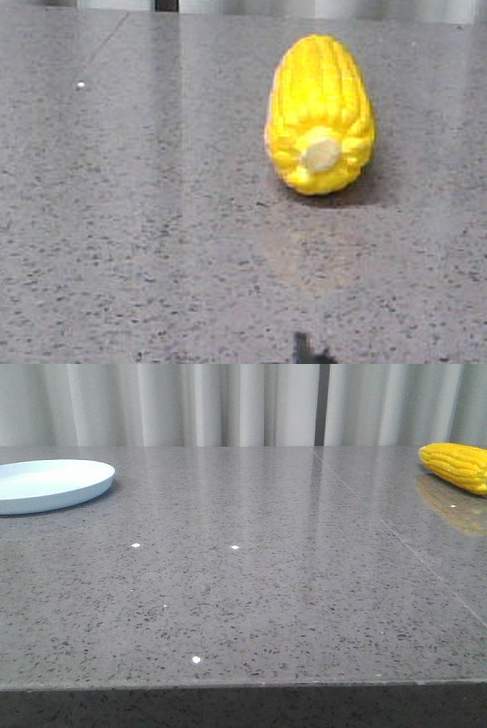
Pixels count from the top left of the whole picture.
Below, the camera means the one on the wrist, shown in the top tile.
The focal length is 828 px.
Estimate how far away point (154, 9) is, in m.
0.71
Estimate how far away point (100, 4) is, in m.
0.70
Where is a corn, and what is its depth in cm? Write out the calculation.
Position in the image: (320, 117)
Opposite edges: (268, 115), (373, 115)
Apparent size = 373 - 268 = 105 px
Real size ≈ 4.7 cm
Depth = focal length × real size / apparent size = 828 × 4.7 / 105 = 37.1 cm
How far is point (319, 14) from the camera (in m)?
0.68
